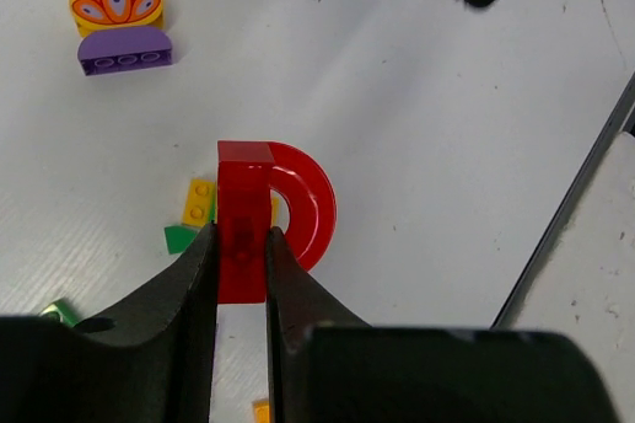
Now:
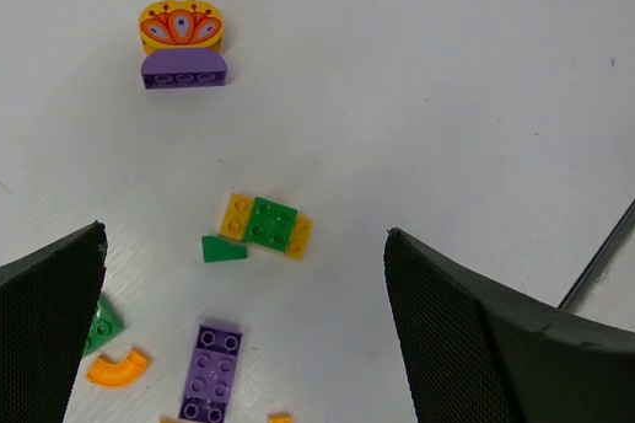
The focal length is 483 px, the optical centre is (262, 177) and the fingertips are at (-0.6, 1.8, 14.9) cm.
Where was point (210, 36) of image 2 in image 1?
[150, 12]
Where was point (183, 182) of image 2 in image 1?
[138, 172]
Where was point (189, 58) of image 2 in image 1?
[130, 38]
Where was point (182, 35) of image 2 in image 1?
[119, 13]
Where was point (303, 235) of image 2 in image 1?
[270, 215]
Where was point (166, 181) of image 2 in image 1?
[119, 172]
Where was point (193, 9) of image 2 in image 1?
out of view
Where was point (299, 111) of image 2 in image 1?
[253, 85]
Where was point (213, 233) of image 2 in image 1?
[175, 222]
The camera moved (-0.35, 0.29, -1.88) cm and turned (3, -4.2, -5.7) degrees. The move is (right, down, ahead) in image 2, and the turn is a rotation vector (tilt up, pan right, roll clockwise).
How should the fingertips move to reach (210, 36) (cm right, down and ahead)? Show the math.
Match in image 1: (150, 12)
Lens distortion: small
With the camera's turn undone = (150, 12) rotated by (-3, 4.2, 5.7) degrees = (203, 33)
Parallax in x = 203 - 210 = -7 px, too small to triangulate
Depth by eye ≈ 36.2 cm
Right of the camera = (x - centre x) × depth / focal length = (210 - 262) × 36.2 / 483 = -3.9 cm
Down from the camera = (y - centre y) × depth / focal length = (36 - 177) × 36.2 / 483 = -10.6 cm
From the fingertips = (right, down, depth) - fingertips = (-3.9, -10.6, 36.2) - (-0.6, 1.8, 14.9) = (-3.3, -12.4, 21.3) cm
Would closing now pinch that exact spot? no
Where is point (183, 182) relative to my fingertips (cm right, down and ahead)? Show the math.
Match in image 1: (138, 172)
Lens distortion: small
With the camera's turn undone = (138, 172) rotated by (-3, 4.2, 5.7) degrees = (175, 187)
Parallax in x = 175 - 183 = -8 px, too small to triangulate
Depth by eye ≈ 37.0 cm
Right of the camera = (x - centre x) × depth / focal length = (183 - 262) × 37.0 / 483 = -6.1 cm
Down from the camera = (y - centre y) × depth / focal length = (182 - 177) × 37.0 / 483 = 0.4 cm
From the fingertips = (right, down, depth) - fingertips = (-6.1, 0.4, 37.0) - (-0.6, 1.8, 14.9) = (-5.5, -1.4, 22.1) cm
Would closing now pinch that exact spot? no
